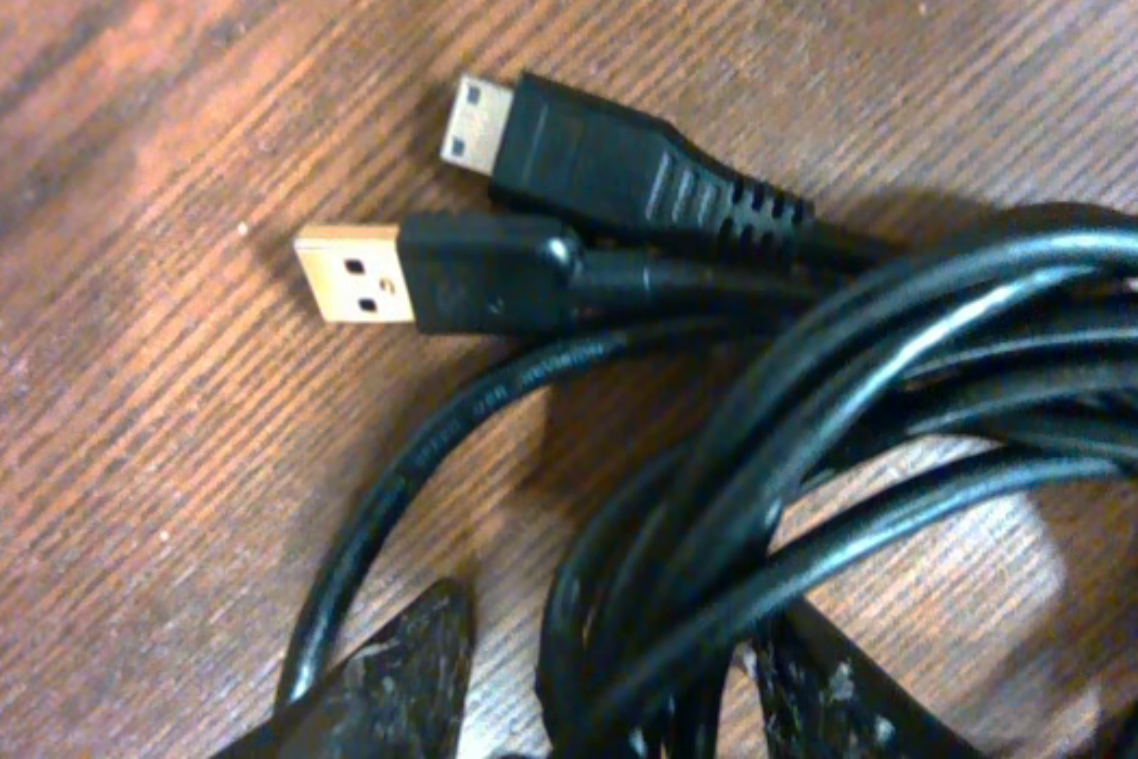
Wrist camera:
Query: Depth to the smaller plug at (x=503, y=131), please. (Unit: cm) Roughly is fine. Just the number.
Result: 9
